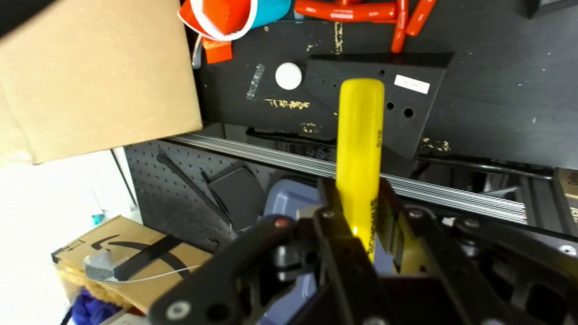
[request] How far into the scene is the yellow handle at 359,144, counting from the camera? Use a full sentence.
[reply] In this image, the depth of the yellow handle at 359,144 is roughly 14.5cm.
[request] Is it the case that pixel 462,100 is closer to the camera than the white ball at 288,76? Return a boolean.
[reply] True
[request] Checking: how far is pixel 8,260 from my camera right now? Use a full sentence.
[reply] Relative to the camera, pixel 8,260 sits at a depth of 79.8cm.
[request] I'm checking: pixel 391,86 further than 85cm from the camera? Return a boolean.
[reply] False
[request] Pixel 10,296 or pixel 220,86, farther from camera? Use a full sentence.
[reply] In terms of distance to the camera, between pixel 10,296 and pixel 220,86 the larger belongs to pixel 10,296.
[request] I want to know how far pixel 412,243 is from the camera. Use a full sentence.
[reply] In this image, the depth of pixel 412,243 is roughly 10.9cm.
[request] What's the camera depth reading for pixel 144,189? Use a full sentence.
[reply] By my estimate, pixel 144,189 is 73.5cm from the camera.
